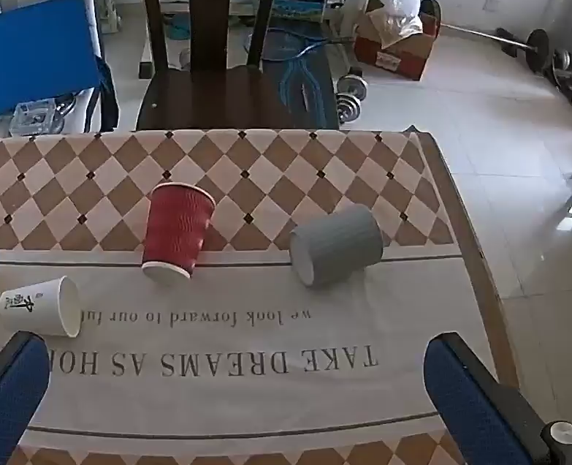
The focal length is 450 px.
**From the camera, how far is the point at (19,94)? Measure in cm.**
Approximately 108.3cm.

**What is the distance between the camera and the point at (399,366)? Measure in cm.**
Its depth is about 55.9cm.

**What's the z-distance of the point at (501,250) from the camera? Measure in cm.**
Maybe 163.5cm.

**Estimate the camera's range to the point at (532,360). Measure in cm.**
I'd say 137.3cm.

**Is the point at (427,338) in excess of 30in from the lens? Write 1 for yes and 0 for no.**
0

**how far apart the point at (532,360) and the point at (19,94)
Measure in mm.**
I'd say 1856mm.

